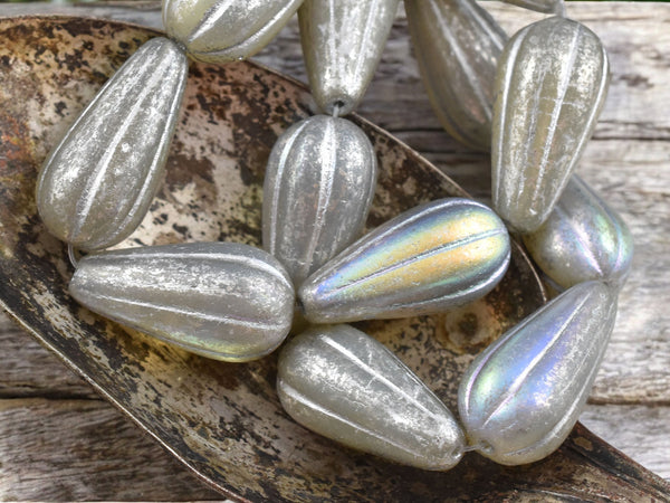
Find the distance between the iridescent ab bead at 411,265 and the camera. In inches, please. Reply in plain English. The depth is 4.9in.
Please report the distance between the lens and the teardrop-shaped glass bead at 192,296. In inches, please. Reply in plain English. Looks like 4.7in.
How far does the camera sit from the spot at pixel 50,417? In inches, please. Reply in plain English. Roughly 5.3in.
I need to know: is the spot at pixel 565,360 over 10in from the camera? No.
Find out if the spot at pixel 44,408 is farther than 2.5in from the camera Yes.
